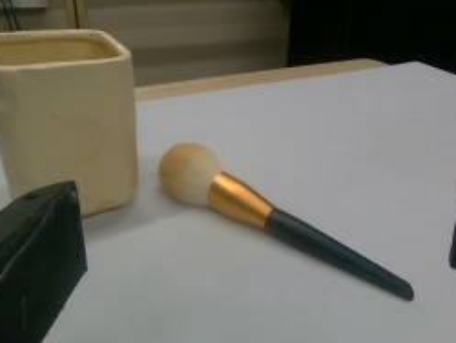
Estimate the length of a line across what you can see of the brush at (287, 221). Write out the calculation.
Actual size ≈ 18.2 cm
Opposite edges: (161, 158), (406, 281)
Apparent size = √((406 − 161)² + (281 − 158)²) = 274 px
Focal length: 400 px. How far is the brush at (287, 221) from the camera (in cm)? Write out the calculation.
Distance from the camera = focal length × actual size / apparent size = 400 × 18.2 / 274 = 26.6 cm
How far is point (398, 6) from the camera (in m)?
1.33
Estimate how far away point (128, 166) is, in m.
0.27
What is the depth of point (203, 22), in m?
1.70
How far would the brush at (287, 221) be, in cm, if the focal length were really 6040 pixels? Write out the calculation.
Distance from the camera = focal length × actual size / apparent size = 6040 × 18.2 / 274 = 401.2 cm
